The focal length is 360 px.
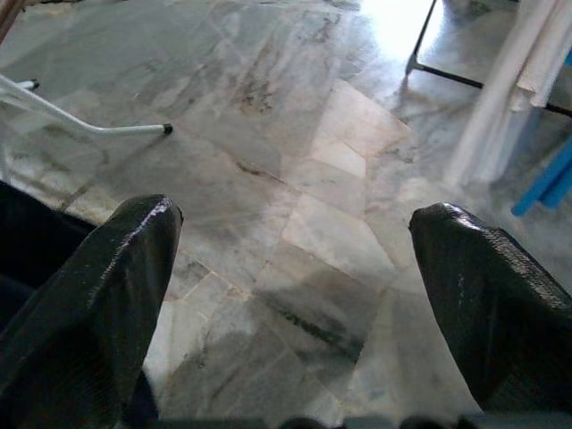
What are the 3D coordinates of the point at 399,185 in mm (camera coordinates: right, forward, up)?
(307, 984, 71)

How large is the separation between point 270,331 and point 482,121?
2.136 ft

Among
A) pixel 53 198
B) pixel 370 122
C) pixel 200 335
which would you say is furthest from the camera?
pixel 370 122

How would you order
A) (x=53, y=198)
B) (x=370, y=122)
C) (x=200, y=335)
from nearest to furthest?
(x=200, y=335) < (x=53, y=198) < (x=370, y=122)

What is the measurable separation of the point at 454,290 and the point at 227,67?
135.4cm

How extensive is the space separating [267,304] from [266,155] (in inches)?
17.43

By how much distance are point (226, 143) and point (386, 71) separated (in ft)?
2.119

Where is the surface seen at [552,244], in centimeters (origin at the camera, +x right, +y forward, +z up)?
(65.6, 88.2, -8.2)

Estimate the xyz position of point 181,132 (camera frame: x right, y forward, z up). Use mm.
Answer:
(-323, 1100, 241)

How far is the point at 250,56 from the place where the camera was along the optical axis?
1332 millimetres

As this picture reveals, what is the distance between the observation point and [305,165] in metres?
1.024

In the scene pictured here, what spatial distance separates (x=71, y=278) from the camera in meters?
0.060

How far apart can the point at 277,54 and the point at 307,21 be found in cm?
27.0

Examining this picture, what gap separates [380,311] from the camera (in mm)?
795

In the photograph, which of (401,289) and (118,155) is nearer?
(401,289)

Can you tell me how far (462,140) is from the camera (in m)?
0.847

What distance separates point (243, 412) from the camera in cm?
68.4

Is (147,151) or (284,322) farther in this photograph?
(147,151)

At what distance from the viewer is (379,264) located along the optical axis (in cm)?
85.6

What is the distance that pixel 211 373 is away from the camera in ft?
2.375

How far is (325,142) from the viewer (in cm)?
107.7

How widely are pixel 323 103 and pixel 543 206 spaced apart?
698 mm
